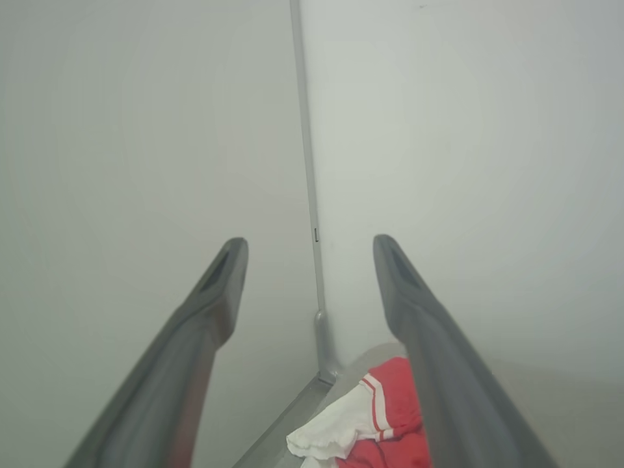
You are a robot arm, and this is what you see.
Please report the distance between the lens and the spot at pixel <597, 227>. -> 48.8 centimetres.
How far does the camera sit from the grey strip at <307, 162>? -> 75.8 centimetres.
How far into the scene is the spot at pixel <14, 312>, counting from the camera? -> 36.4 centimetres.
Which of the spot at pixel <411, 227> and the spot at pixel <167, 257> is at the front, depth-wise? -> The spot at pixel <167, 257>.
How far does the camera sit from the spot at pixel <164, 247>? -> 49.7 centimetres.
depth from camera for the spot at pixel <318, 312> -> 84.7 centimetres.
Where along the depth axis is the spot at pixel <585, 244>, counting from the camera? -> 50.4 centimetres.
